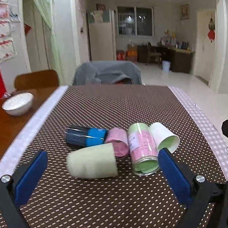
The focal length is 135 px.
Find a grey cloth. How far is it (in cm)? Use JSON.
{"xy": [107, 73], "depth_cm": 97.8}
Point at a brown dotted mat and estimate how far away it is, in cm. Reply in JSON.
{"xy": [112, 201], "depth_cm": 24.3}
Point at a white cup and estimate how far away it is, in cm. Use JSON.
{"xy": [164, 137], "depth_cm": 31.2}
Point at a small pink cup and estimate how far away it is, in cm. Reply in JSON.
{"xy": [117, 141], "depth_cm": 31.4}
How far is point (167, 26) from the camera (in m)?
3.826
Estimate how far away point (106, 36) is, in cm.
333.1
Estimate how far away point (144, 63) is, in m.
4.282
